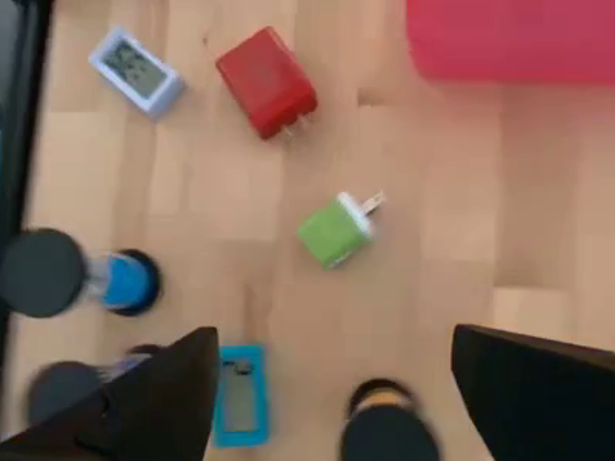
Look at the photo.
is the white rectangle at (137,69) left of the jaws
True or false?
True.

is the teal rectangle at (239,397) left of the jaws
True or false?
True.

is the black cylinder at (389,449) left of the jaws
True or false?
False.

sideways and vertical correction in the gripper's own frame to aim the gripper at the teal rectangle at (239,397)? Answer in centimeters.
Left: 4.7 centimeters; down: 13.2 centimeters.

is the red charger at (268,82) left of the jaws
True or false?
True.

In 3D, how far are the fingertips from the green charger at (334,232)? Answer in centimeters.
19.2 centimeters.

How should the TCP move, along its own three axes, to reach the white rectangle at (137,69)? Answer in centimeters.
Left: 12.2 centimeters; up: 6.2 centimeters; forward: 27.5 centimeters.

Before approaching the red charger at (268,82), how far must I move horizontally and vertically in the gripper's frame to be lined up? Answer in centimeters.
Left: 2.9 centimeters; up: 5.4 centimeters.

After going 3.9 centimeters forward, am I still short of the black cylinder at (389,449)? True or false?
True.

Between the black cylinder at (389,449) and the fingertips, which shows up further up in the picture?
The fingertips.

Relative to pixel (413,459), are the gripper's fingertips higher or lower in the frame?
Higher.

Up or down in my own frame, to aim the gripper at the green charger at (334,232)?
Down.

